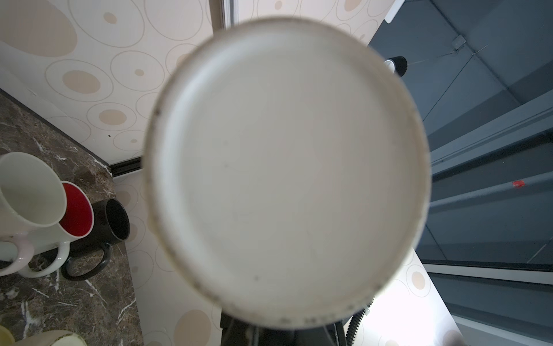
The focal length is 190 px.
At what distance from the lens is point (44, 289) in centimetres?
29.7

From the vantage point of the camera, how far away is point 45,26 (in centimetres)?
32.3

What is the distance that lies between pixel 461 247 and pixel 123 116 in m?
3.513

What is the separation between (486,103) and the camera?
1.902m

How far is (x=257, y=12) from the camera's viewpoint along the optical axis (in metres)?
0.438

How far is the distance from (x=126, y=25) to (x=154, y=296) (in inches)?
25.74

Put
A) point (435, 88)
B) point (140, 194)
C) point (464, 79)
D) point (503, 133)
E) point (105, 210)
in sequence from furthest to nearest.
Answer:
point (435, 88), point (464, 79), point (503, 133), point (140, 194), point (105, 210)

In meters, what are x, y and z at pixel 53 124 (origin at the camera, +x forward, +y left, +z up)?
(0.455, 0.521, 0.109)

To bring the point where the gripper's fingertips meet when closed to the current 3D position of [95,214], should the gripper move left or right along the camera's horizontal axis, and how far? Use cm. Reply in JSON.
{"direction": "left", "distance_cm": 31.0}

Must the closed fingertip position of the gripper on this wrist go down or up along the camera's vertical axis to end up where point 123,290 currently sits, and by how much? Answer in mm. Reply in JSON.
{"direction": "down", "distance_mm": 219}

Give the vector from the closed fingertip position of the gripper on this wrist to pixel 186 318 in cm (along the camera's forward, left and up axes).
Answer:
(48.8, 26.3, -35.7)

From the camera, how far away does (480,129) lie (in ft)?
5.514

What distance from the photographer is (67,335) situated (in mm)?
202

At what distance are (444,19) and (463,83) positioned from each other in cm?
62.1

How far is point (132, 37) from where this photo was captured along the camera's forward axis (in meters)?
0.387

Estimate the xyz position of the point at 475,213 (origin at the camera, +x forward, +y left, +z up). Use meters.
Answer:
(2.194, -2.295, -0.425)

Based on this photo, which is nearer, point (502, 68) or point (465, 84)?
point (502, 68)

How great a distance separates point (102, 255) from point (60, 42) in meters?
0.407

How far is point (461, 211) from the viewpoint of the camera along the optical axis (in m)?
2.318

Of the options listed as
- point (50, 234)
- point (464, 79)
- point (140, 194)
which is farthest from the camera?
point (464, 79)

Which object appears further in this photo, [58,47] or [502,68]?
[502,68]

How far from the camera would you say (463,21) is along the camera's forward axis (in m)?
1.843

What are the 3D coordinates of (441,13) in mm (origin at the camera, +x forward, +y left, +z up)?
(1915, -1661, 1483)

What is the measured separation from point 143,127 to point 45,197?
0.395m

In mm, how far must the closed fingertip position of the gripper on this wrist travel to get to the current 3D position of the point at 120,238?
391

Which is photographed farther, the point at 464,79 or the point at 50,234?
the point at 464,79

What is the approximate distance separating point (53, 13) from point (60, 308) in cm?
44.7
